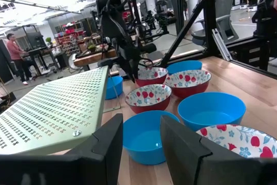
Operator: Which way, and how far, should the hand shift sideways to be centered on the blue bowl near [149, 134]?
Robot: 3.3 cm right
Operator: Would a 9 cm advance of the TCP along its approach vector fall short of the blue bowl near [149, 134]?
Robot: yes
